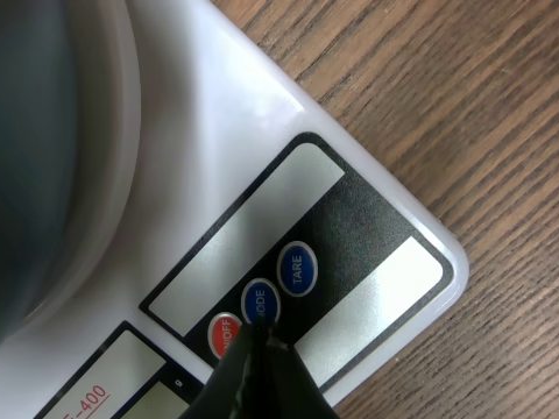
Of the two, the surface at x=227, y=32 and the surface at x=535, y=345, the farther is the surface at x=535, y=345.
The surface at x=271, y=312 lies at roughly 4 in from the camera.
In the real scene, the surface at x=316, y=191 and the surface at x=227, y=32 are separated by 2 in, point to point.
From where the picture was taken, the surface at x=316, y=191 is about 4 in away.
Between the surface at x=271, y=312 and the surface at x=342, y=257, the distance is 1 in.
